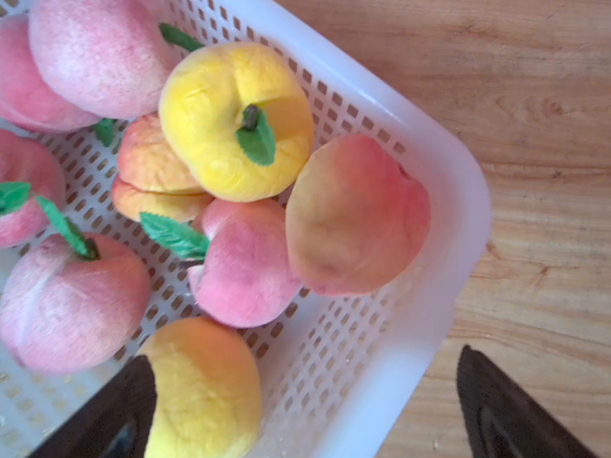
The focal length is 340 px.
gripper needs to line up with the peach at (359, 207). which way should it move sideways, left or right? right
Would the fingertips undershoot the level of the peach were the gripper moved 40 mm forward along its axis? yes
